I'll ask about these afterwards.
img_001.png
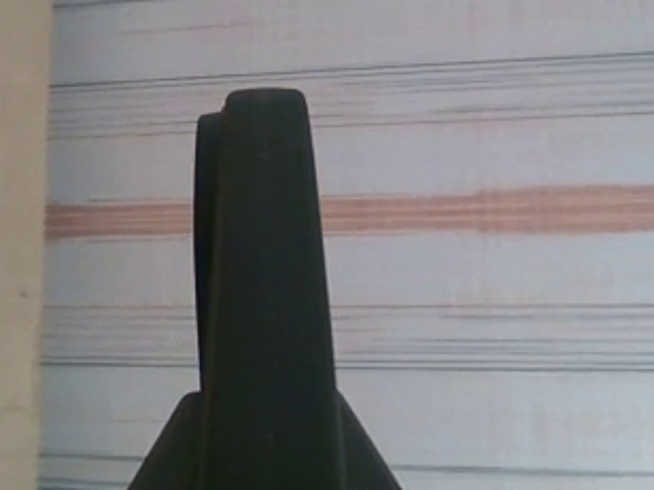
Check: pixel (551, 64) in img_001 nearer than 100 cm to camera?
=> yes
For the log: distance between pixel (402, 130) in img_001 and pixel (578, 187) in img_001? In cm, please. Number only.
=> 14.1
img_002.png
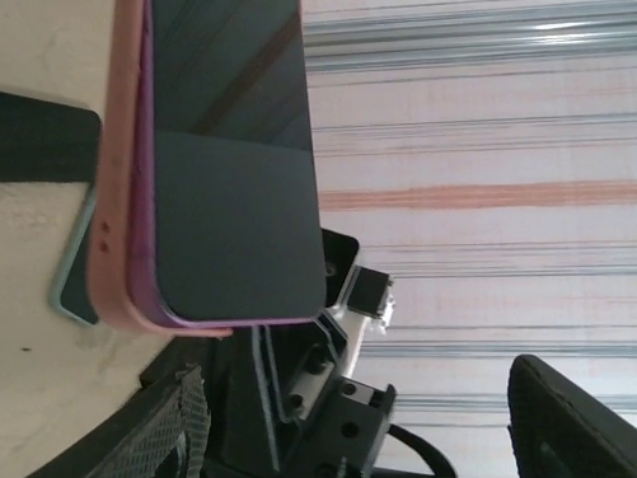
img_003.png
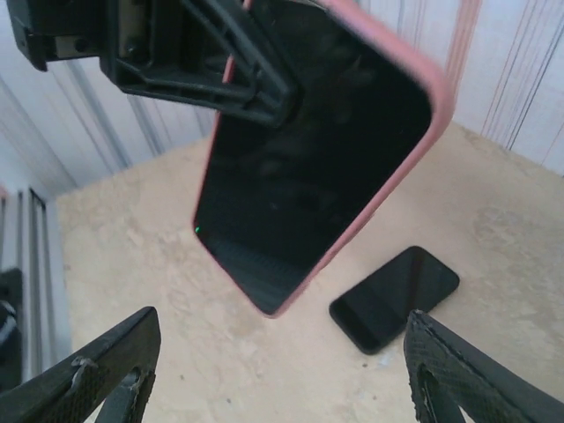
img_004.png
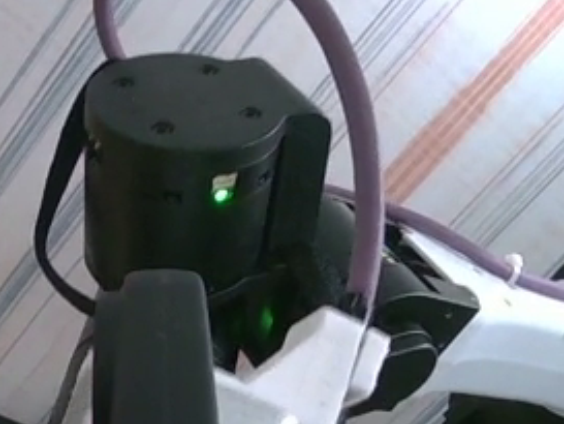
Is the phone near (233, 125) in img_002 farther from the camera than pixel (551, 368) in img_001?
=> no
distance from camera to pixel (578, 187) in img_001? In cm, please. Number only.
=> 65.6
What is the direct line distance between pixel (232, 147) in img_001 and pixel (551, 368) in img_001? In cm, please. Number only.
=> 59.5
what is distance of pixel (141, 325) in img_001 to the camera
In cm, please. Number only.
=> 68.7
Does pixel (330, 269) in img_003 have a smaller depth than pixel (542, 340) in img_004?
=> no
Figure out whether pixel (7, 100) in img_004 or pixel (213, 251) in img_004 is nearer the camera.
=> pixel (213, 251) in img_004
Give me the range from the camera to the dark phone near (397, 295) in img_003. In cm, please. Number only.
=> 40.4
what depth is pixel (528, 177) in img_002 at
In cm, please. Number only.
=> 72.5
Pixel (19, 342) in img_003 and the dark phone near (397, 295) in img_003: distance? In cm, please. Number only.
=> 46.6
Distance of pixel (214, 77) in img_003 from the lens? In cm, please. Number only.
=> 14.5
